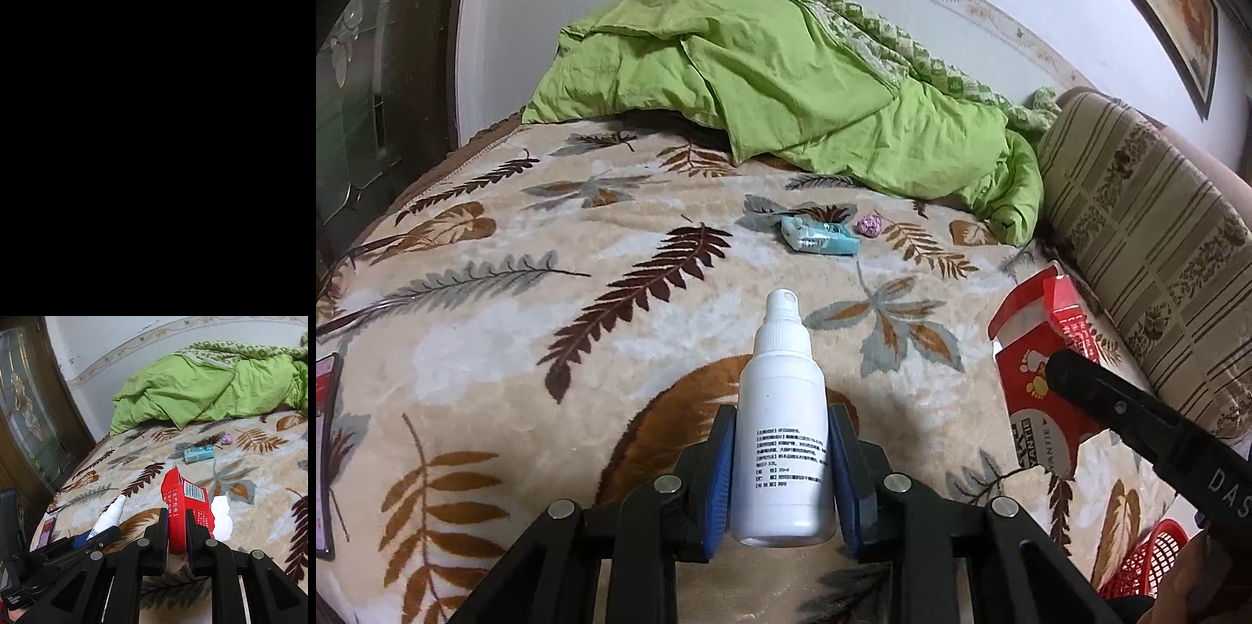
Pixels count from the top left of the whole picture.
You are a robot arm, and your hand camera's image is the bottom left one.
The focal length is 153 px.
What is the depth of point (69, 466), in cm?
91.6
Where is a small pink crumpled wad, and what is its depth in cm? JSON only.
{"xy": [227, 439], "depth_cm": 40.5}
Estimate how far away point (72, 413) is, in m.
0.931
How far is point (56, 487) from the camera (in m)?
0.787
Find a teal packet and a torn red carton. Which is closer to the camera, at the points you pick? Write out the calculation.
Teal packet: pixel (198, 452), depth ~ 37.8 cm
Torn red carton: pixel (185, 506), depth ~ 11.3 cm
Depths: 11.3 < 37.8
Closer: torn red carton
